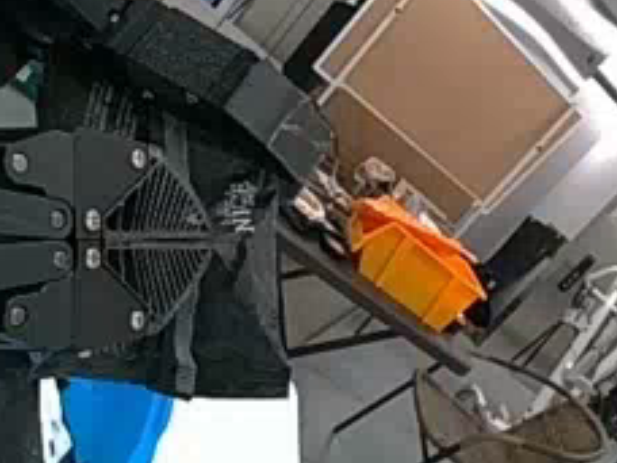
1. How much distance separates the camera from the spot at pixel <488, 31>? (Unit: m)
about 3.330 m
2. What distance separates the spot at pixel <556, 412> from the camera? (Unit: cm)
about 196.8 cm
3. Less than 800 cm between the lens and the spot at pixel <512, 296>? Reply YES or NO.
YES
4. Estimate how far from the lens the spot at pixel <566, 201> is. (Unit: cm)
about 481.1 cm
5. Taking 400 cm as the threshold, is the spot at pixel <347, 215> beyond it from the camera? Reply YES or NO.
NO
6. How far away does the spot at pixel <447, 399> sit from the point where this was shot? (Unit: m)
about 1.975 m
